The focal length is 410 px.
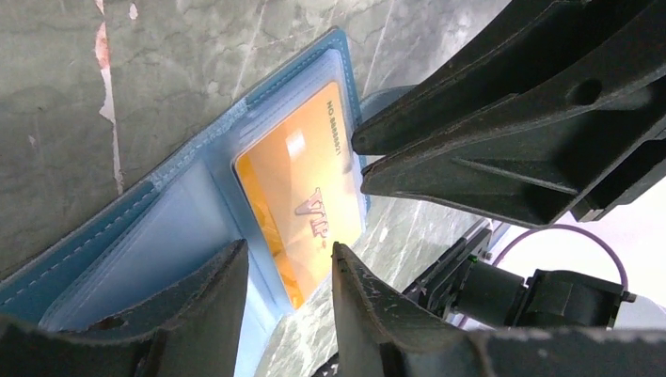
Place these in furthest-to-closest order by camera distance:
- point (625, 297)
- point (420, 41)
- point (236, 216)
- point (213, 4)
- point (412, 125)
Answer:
point (625, 297)
point (420, 41)
point (412, 125)
point (236, 216)
point (213, 4)

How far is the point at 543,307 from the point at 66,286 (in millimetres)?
400

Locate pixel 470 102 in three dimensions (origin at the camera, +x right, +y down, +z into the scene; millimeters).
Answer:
(56, -35, 172)

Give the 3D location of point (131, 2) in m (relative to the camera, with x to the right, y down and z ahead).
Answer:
(-0.050, -0.046, 0.098)

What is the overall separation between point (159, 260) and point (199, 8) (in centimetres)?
7.5

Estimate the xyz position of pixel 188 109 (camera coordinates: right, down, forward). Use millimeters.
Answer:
(-43, -24, 120)

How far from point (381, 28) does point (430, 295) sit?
0.856 ft

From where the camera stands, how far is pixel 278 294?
0.563 ft

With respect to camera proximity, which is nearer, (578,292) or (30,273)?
(30,273)

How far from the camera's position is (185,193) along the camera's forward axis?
4.77 inches

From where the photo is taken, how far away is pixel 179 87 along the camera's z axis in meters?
0.115

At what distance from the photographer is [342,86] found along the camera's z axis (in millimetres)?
171

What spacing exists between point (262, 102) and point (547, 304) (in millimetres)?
361

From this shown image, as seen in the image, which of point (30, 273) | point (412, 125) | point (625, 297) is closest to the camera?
point (30, 273)

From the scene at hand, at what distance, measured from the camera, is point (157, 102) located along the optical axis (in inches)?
4.37

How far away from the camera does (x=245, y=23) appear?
0.423 feet

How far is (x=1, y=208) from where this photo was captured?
0.281ft

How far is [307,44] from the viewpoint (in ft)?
0.511

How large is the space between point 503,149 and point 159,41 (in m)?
0.122

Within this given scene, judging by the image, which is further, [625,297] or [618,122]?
[625,297]

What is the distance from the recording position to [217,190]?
13.0cm

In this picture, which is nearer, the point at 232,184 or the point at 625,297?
the point at 232,184

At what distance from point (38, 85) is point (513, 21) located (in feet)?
0.508
